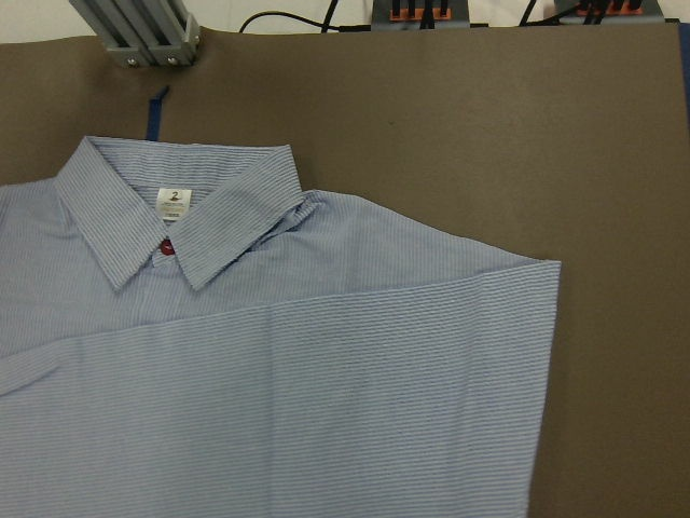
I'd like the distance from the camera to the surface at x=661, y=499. Close to 29.6 cm.
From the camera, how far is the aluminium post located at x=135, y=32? Depth: 36.2 cm.
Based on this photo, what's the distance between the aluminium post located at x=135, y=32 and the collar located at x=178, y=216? The distance is about 13.6 cm.
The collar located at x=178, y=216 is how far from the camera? I'd say 36.9 cm.
